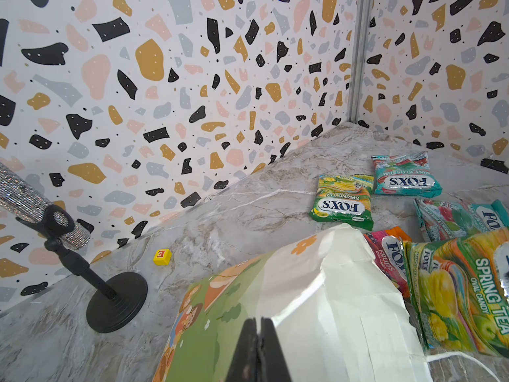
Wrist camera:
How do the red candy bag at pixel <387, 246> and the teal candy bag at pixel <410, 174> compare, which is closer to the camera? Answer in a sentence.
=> Comparing how far the red candy bag at pixel <387, 246> and the teal candy bag at pixel <410, 174> are from the camera, the nearer is the red candy bag.
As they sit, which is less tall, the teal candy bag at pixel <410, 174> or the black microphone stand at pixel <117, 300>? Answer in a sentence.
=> The one that's less tall is the teal candy bag.
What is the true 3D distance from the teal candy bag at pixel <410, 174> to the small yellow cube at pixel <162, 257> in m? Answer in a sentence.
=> Between the teal candy bag at pixel <410, 174> and the small yellow cube at pixel <162, 257>, the distance is 0.595 metres.
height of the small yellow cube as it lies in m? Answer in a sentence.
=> As it sits, the small yellow cube is 0.019 metres tall.
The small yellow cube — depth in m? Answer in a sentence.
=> The picture puts the small yellow cube at a depth of 0.489 metres.
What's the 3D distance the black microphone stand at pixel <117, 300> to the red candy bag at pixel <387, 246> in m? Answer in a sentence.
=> From the black microphone stand at pixel <117, 300> to the red candy bag at pixel <387, 246> it is 0.531 metres.
